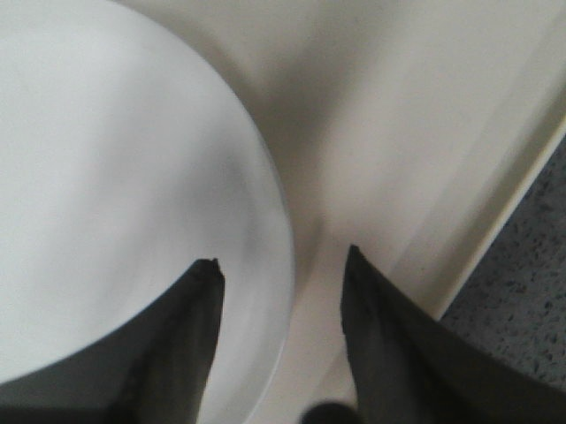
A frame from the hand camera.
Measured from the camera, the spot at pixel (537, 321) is 6.0 inches away.
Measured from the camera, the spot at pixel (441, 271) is 6.1 inches away.
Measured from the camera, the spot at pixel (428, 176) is 6.1 inches away.
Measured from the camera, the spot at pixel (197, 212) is 6.4 inches away.
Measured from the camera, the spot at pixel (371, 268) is 4.5 inches away.
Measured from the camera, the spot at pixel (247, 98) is 6.3 inches away.
